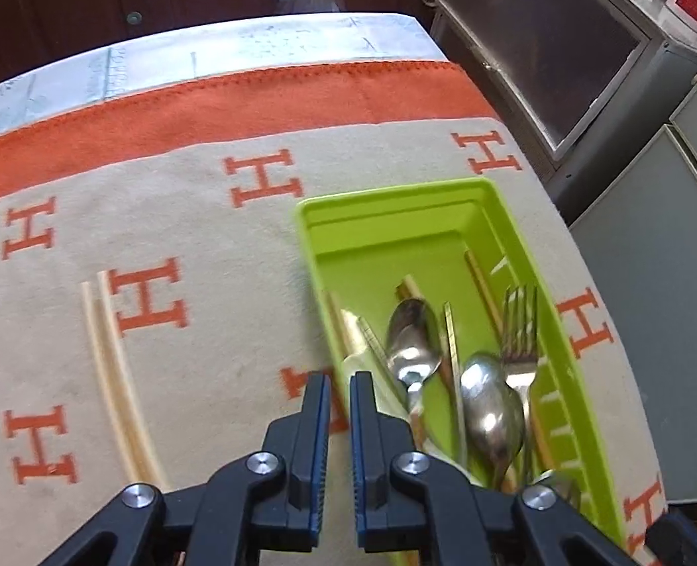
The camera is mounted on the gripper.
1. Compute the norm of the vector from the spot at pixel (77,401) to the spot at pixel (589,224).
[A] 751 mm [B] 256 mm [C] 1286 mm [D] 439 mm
[A] 751 mm
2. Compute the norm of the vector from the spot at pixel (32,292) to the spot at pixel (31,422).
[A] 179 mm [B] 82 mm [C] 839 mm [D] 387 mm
[B] 82 mm
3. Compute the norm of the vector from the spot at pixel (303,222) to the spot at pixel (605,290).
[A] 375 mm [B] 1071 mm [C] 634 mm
[C] 634 mm
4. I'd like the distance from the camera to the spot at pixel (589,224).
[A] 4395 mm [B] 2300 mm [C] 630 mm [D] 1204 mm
[C] 630 mm
